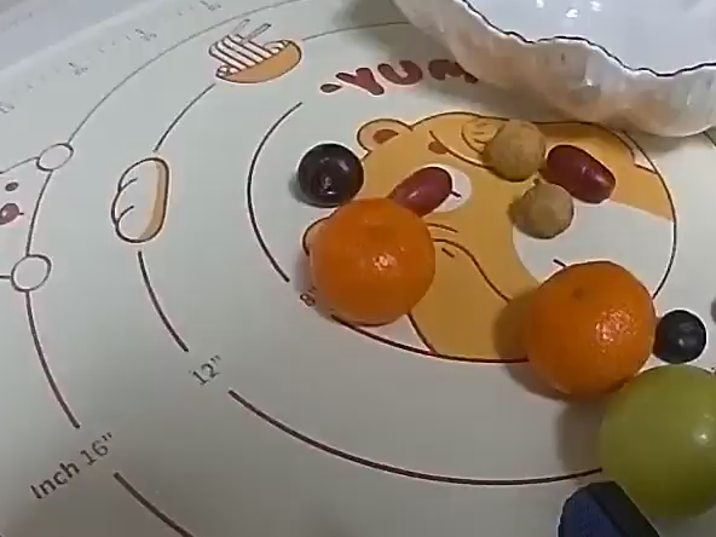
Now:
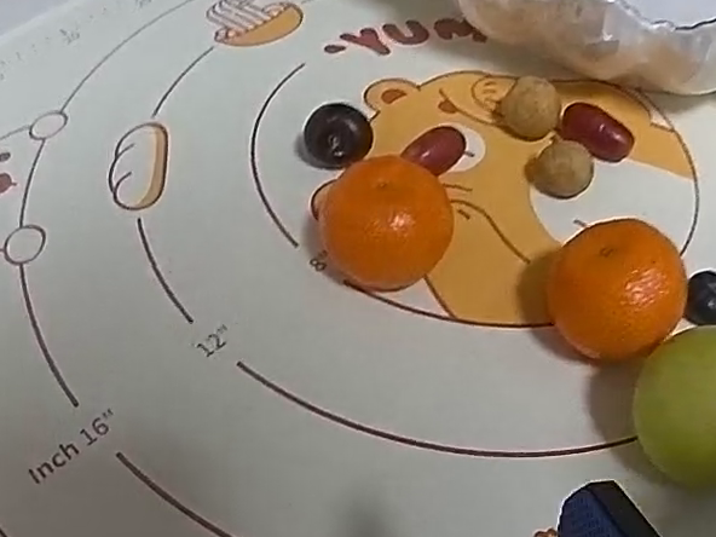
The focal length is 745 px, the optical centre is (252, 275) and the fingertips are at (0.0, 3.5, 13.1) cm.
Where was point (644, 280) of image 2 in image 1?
[612, 322]
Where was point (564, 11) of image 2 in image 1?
[549, 58]
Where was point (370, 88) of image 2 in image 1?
[363, 128]
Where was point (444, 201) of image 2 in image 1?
[427, 241]
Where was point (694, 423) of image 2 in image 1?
[655, 457]
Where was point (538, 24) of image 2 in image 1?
[526, 70]
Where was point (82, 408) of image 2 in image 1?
[83, 430]
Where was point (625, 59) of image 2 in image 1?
[607, 105]
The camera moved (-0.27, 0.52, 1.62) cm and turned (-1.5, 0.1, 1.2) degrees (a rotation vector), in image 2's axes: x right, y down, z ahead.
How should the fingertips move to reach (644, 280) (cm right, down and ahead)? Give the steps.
Match in image 1: (612, 322)
Lens distortion: too large to triangulate
Depth by eye ~ 20.5 cm
Right of the camera ~ 11.9 cm
Down from the camera ~ 0.2 cm
From the fingertips = (right, down, depth) - fingertips = (11.9, 0.2, 20.5) - (0.0, 3.5, 13.1) = (11.9, -3.3, 7.4) cm
Between the fingers? no
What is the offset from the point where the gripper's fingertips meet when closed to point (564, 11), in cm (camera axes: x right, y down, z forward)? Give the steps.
Match in image 1: (549, 58)
Lens distortion: too large to triangulate
Depth by eye ~ 26.6 cm
Right of the camera ~ 12.5 cm
Down from the camera ~ -10.6 cm
From the fingertips = (right, down, depth) - fingertips = (12.5, -10.6, 26.6) - (0.0, 3.5, 13.1) = (12.5, -14.1, 13.5) cm
Between the fingers? no
